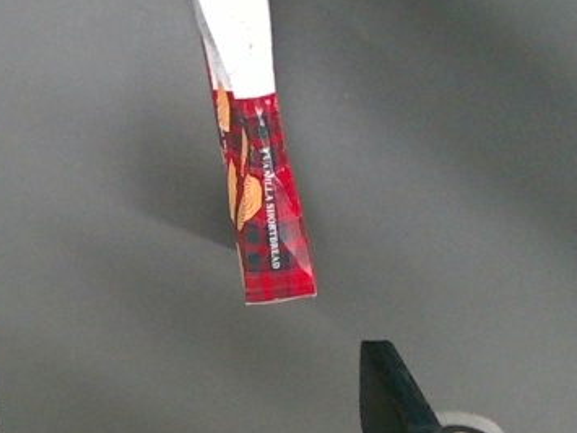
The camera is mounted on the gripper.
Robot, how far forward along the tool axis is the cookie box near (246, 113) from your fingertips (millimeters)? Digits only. 190
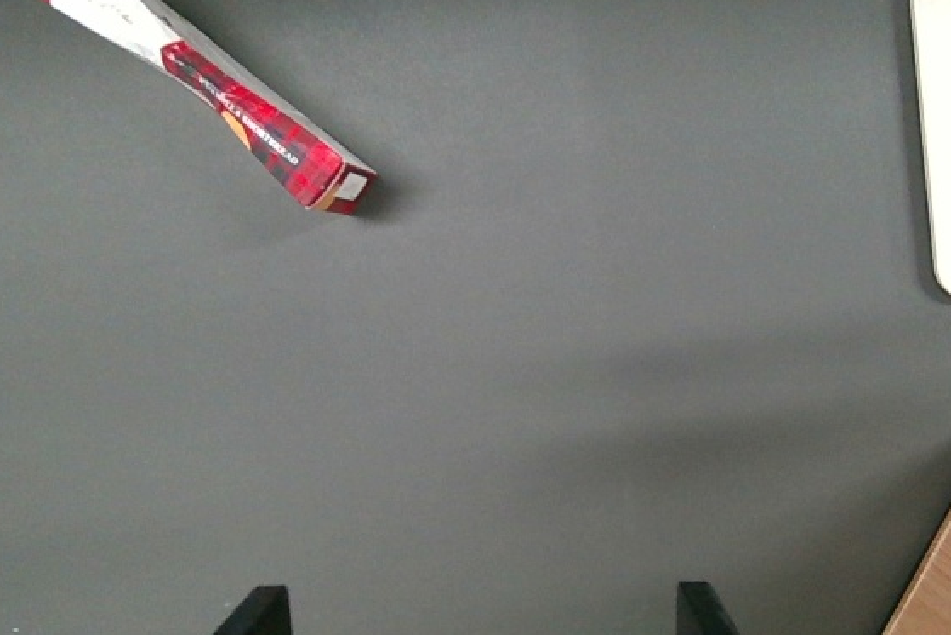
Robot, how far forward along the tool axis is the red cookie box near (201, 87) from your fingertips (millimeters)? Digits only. 280
